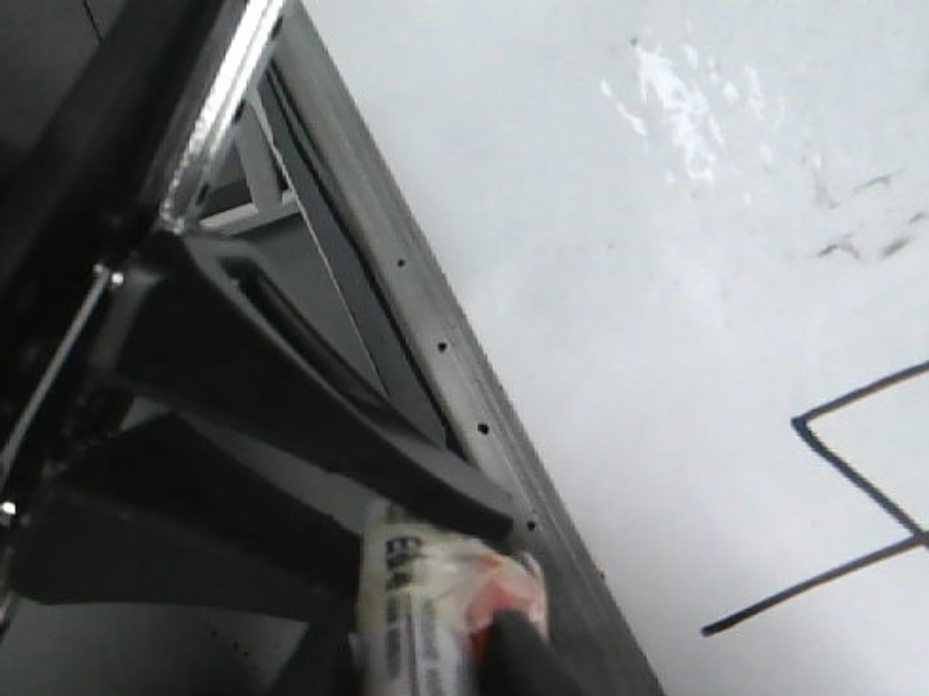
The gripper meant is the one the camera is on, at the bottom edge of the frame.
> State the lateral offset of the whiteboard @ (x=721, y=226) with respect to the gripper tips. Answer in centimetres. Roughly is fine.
Right: 8 cm
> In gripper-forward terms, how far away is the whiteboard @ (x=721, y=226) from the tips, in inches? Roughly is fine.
5 in
